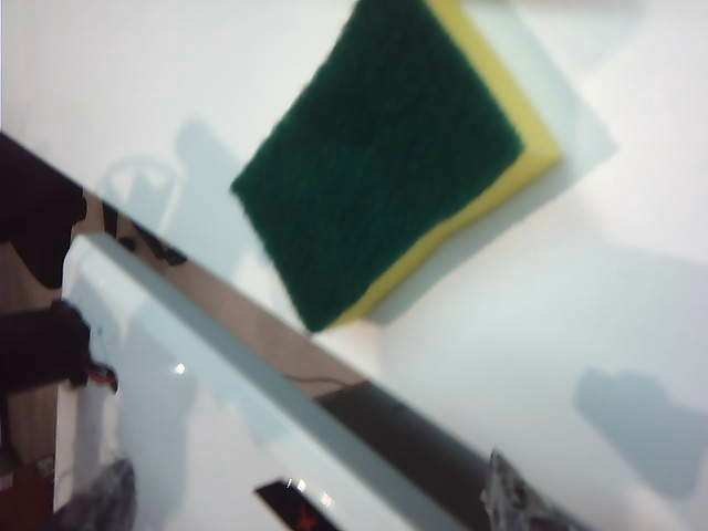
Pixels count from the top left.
| the point at (586, 393) z distance from camera | 5.9 in. |
| the point at (86, 156) z distance from camera | 14.2 in. |
| the point at (408, 48) z distance from camera | 5.5 in. |
| the point at (10, 162) z distance from camera | 55.4 in. |
| the point at (159, 459) z distance from camera | 13.7 in. |
